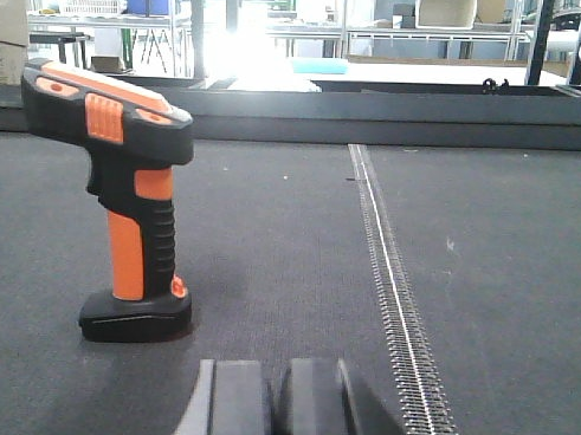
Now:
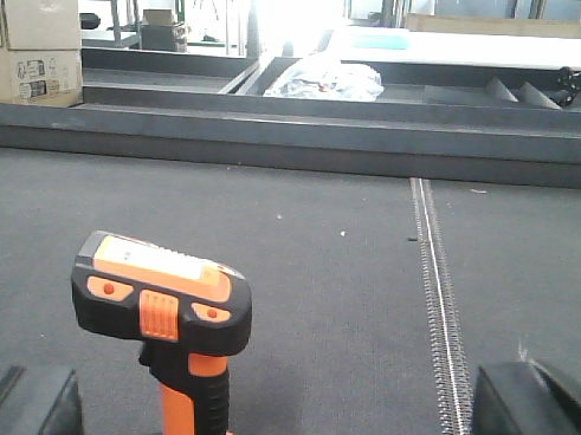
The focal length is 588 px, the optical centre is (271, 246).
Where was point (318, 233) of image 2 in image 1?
[262, 178]
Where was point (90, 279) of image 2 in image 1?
[39, 79]
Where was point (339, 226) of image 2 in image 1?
[281, 173]
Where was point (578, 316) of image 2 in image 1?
[500, 221]
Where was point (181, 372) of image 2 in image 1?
[128, 194]
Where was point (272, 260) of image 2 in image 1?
[218, 195]
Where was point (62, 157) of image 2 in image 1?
[9, 134]
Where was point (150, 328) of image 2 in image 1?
[97, 128]
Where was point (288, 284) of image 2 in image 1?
[233, 209]
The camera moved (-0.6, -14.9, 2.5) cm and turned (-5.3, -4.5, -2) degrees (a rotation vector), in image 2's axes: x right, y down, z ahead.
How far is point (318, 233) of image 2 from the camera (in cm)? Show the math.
Match in image 1: (262, 178)
Lens distortion: small
With the camera's turn undone = (262, 178) rotated by (5.3, 4.5, 2) degrees = (312, 122)
Parallax in y = 122 - 233 = -111 px
Pixels from centre = 122 - 246 = -124 px
Depth = (focal length × move down - pixels from centre × move ahead) / parallax = (588 × (-14.9) - (-124) × 2.5) / (-111) = (-8761.2 - (-310)) / (-111) = -8451.2 / (-111) = 76.1 cm
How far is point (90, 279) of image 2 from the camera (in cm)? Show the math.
Match in image 1: (39, 79)
Lens distortion: small
With the camera's turn undone = (39, 79) rotated by (5.3, 4.5, 2) degrees = (91, 17)
Parallax in y = 17 - 279 = -262 px
Pixels from centre = 17 - 246 = -229 px
Depth = (focal length × move down - pixels from centre × move ahead) / parallax = (588 × (-14.9) - (-229) × 2.5) / (-262) = (-8761.2 - (-572.5)) / (-262) = -8188.7 / (-262) = 31.3 cm
